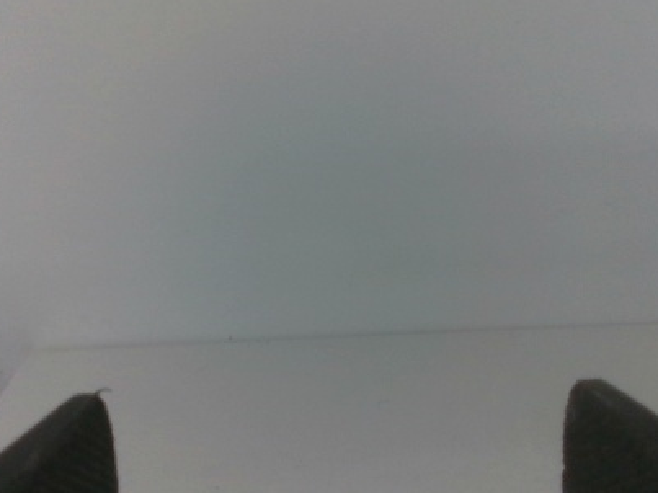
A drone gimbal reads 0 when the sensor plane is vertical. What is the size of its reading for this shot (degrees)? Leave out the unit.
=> 18
